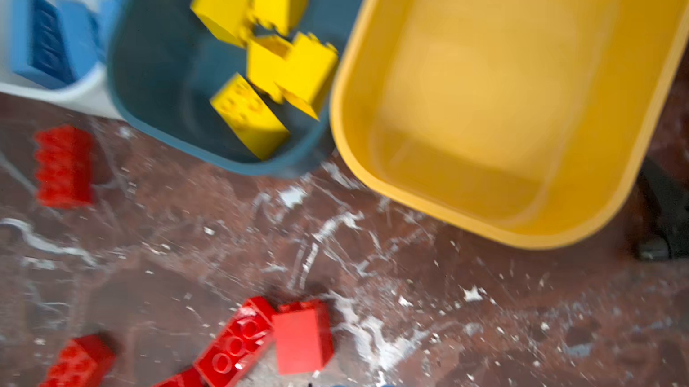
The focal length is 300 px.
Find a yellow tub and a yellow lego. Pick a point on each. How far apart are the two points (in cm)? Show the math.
Yellow tub: pixel (508, 70), depth ≈ 22.5 cm
Yellow lego: pixel (238, 103), depth ≈ 23.5 cm
Offset in the image plane ≈ 20.5 cm
Depth offset = 23.5 − 22.5 = 1.0 cm
Total distance = √(offset in the image plane² + depth offset²) = √(20.5² + 1.0²) = 20.5 cm
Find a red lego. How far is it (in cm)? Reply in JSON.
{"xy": [85, 360], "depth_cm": 24.7}
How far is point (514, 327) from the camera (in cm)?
21.6
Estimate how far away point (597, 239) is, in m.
0.211
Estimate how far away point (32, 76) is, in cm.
25.3
